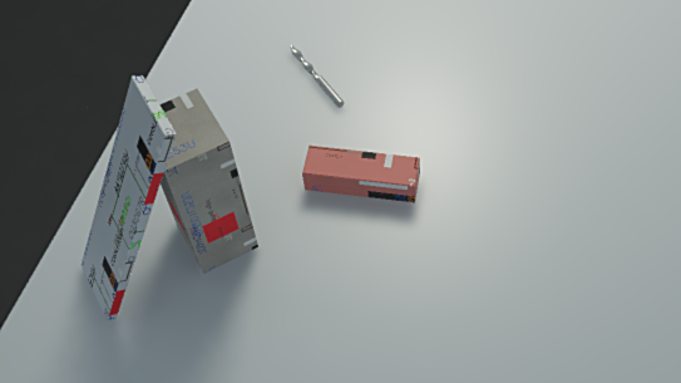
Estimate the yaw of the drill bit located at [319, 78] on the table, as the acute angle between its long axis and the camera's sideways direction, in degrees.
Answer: 57°.
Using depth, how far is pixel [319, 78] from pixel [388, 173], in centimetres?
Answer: 12.3cm.
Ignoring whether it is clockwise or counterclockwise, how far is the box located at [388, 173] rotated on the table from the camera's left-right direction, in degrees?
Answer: 10°.
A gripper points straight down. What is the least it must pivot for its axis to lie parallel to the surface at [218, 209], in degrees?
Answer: 0°.
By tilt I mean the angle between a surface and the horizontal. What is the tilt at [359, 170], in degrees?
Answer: 0°.
